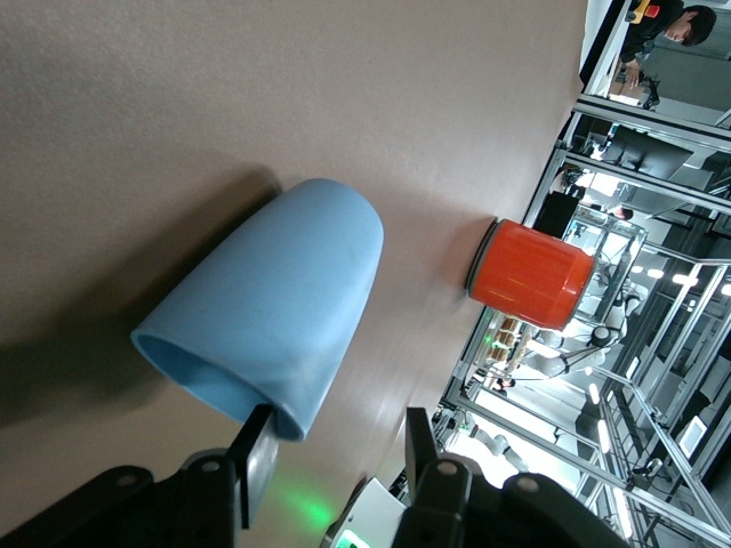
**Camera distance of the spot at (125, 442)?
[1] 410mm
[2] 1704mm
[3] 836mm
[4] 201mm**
[4]

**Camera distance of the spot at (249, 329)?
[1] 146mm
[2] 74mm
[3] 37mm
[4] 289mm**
[1]

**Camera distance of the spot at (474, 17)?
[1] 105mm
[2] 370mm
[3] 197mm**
[2]

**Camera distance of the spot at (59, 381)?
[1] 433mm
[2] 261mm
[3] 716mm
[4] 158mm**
[4]

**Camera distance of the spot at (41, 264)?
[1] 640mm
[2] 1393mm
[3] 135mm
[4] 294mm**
[3]

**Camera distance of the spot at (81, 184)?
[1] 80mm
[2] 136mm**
[2]

